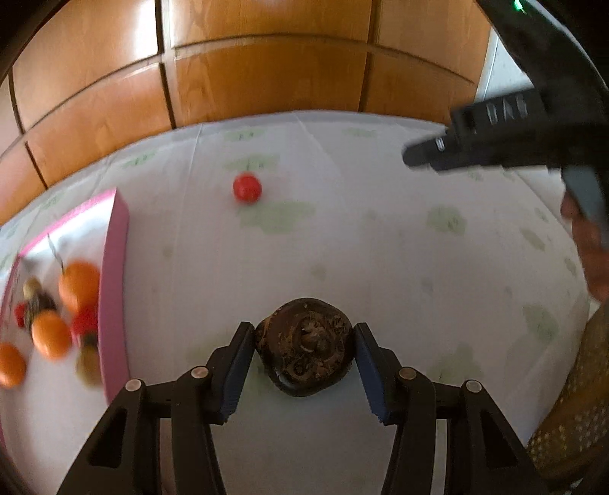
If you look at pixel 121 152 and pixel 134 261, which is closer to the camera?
pixel 134 261

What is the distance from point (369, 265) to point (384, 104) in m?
0.45

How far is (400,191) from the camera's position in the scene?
0.23m

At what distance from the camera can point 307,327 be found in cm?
10.2

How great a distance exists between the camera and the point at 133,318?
0.13 m

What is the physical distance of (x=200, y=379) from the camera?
2.74 inches

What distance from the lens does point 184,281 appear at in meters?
0.15

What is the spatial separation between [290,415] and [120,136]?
512 millimetres

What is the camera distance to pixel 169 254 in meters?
0.16

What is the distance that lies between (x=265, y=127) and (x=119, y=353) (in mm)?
344

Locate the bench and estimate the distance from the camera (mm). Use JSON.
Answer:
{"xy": [380, 247], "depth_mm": 177}

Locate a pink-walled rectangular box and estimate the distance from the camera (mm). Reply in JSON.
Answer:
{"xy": [114, 288], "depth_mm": 126}

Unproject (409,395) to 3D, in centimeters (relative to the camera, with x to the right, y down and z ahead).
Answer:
(3.5, 4.3, 6.3)

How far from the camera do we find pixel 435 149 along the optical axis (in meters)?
0.10

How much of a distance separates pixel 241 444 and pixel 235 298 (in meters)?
0.09

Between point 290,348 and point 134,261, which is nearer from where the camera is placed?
point 290,348

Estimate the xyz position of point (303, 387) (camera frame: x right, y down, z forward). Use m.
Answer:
(0.001, 0.055, 0.095)

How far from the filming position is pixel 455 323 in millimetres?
138

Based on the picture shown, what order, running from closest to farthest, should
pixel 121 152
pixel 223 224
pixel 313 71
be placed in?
pixel 223 224
pixel 121 152
pixel 313 71
